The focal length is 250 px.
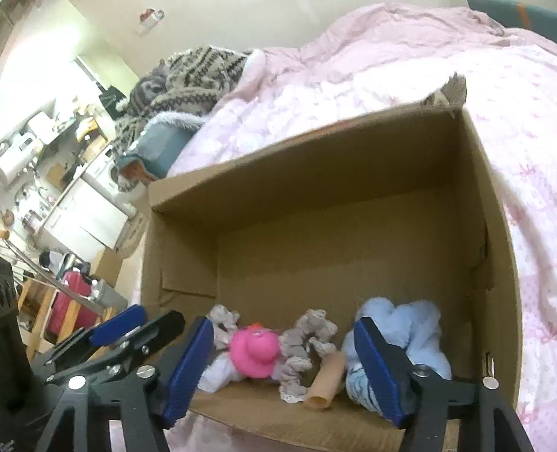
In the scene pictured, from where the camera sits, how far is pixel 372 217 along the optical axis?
21.9 centimetres

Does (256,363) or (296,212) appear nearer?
(256,363)

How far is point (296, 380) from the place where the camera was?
177 mm

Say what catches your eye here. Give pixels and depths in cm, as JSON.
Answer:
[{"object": "cardboard tube", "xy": [325, 383], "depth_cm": 15.2}, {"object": "blue plush", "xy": [403, 333], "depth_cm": 14.0}, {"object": "pink rubber duck", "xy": [257, 352], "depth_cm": 19.2}]

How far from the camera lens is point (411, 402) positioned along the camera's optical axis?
55 mm

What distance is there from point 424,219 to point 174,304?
256 millimetres

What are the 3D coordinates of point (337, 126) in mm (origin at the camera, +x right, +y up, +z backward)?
(36, 62, -144)

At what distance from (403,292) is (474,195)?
0.099m

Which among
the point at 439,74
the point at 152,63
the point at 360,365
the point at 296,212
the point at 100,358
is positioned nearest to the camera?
the point at 100,358

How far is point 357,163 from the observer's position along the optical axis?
0.174 meters

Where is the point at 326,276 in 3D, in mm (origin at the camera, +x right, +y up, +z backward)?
(44, -46, -225)

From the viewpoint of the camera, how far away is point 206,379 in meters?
0.186

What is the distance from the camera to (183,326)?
0.151 meters

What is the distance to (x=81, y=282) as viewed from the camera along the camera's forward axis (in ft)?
4.881

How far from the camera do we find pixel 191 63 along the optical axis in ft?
2.653

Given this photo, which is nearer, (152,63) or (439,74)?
(439,74)

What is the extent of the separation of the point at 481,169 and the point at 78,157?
3225 millimetres

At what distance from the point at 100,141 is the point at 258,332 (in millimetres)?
3244
